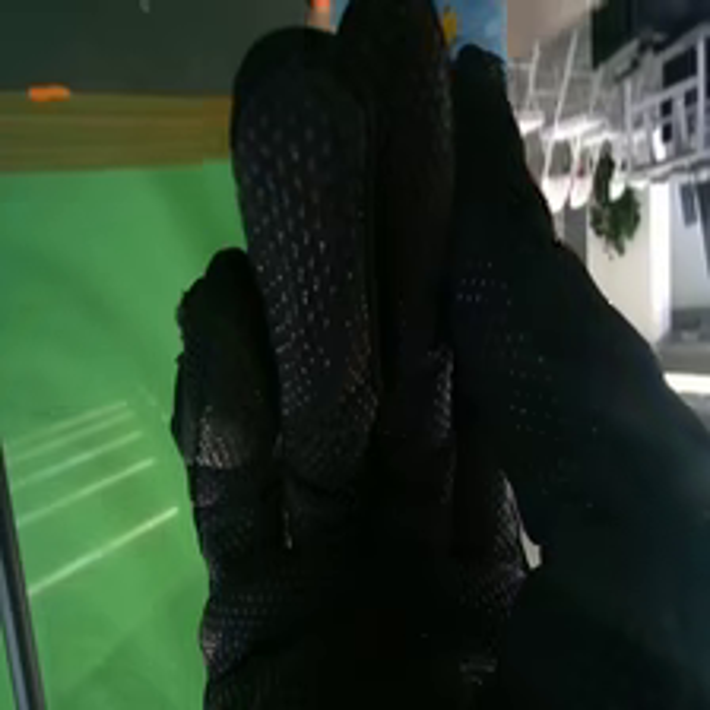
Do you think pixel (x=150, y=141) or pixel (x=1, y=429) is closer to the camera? Pixel (x=150, y=141)
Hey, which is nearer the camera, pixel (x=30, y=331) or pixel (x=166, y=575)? Pixel (x=30, y=331)
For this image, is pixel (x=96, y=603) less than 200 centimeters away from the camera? Yes
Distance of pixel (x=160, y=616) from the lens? 112.9 centimeters
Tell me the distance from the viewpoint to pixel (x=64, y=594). 102.2 centimeters
